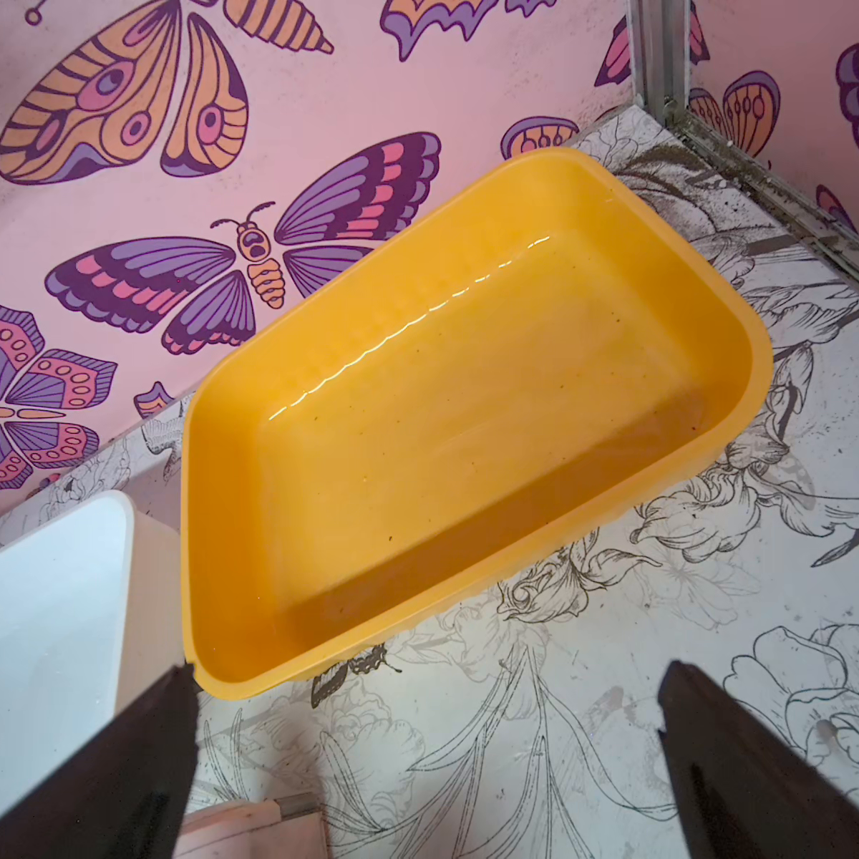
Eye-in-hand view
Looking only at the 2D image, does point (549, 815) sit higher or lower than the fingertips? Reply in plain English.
Point (549, 815) is lower in the 2D image.

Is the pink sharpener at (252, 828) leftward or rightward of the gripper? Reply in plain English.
The pink sharpener at (252, 828) lies to the gripper's left.

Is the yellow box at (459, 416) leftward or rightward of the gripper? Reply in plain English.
The yellow box at (459, 416) lies to the gripper's right.

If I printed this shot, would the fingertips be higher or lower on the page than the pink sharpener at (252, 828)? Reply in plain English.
In the shot, the fingertips appear higher than the pink sharpener at (252, 828).

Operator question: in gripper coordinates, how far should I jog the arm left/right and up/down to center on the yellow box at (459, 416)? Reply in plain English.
The alignment correction needed for the yellow box at (459, 416) in the gripper's own frame is 2.0cm to the right and 6.8cm down.

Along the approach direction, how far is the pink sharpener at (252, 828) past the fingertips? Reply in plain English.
Moving straight along its axis, the tool tip reaches the level of the pink sharpener at (252, 828) after 6.3cm.

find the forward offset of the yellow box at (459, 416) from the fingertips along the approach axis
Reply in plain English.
Ignoring sideways offset, the yellow box at (459, 416) is ahead of the fingertips along the gripper's pointing direction by 25.7cm.

